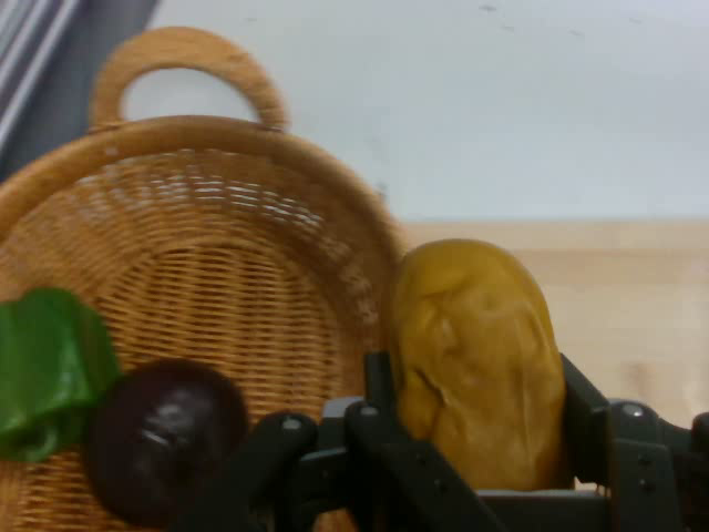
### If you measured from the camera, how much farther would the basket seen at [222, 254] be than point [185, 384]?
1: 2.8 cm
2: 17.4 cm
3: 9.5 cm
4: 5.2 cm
3: 9.5 cm

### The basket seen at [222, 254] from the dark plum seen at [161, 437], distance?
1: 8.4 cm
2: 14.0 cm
2: 14.0 cm

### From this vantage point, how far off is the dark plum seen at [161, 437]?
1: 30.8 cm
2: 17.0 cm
1: 30.8 cm

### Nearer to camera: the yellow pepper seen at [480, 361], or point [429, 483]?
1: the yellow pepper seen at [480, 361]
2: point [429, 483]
2: point [429, 483]

